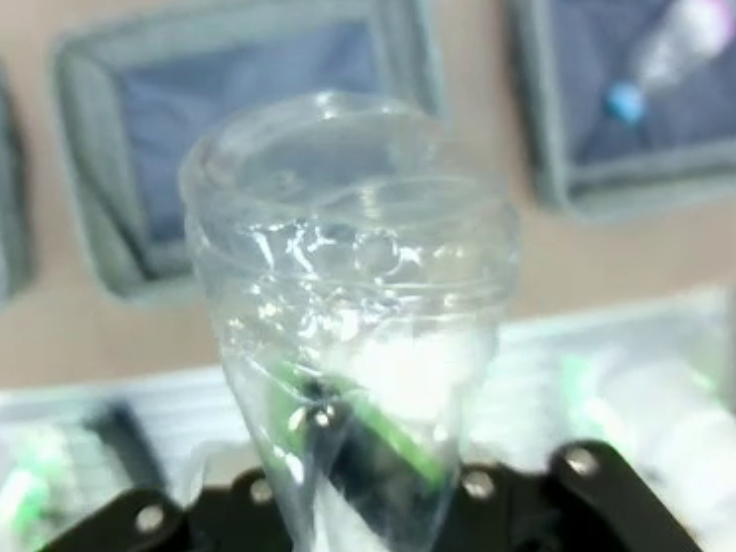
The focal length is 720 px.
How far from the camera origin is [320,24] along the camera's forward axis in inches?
22.13

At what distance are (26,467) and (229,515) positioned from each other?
819 mm

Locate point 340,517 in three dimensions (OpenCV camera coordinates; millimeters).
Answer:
(-3, 32, 94)

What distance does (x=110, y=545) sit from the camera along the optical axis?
9.5 centimetres

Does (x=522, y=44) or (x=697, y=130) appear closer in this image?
(x=522, y=44)

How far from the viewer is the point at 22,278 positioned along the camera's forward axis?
1.850ft

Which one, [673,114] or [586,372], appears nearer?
[673,114]

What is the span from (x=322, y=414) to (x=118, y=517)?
3.7cm

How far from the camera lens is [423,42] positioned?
51.8 centimetres

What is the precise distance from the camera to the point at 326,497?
3.70 inches

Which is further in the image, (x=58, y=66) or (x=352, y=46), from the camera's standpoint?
(x=352, y=46)

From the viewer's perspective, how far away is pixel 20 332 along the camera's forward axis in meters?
0.614

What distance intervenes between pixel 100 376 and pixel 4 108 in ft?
0.842

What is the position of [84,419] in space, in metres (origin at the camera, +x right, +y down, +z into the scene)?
(-0.323, 0.171, 0.787)

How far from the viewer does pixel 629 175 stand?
61.8 centimetres

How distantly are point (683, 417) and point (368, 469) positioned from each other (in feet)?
2.260

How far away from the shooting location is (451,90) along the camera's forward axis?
0.593 meters
